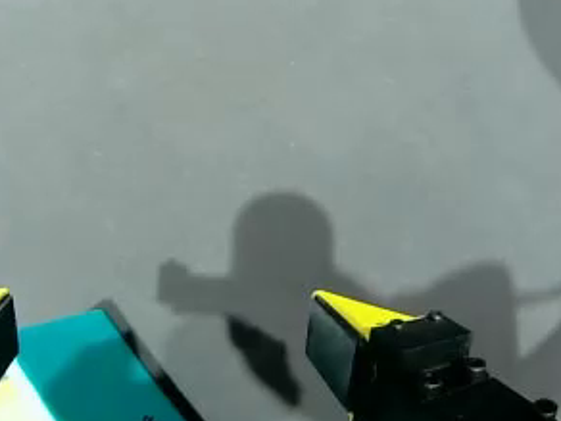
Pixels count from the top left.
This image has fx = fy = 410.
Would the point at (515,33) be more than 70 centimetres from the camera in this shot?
No.
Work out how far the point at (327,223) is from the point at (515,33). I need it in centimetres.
28.6 centimetres.
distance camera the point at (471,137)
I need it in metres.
0.325 metres.
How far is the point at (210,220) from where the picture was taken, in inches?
11.8 inches.
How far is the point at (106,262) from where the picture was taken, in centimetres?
28.9 centimetres.
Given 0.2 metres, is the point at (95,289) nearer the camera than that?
No.
